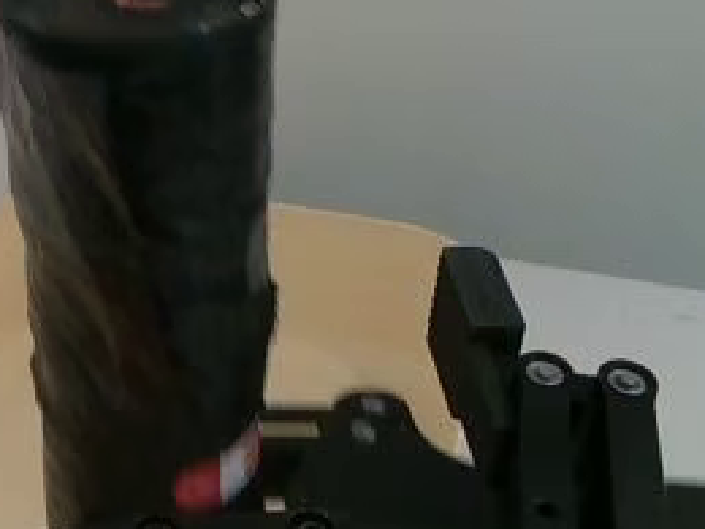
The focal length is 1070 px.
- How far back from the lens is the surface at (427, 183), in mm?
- 744 millimetres.
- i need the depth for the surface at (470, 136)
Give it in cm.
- 72.1 centimetres.
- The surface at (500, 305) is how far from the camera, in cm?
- 16.8 centimetres.
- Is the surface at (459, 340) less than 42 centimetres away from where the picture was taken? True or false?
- True.
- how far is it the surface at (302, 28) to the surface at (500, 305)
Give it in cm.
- 56.7 centimetres.
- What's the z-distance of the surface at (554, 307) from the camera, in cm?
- 62.0 centimetres.
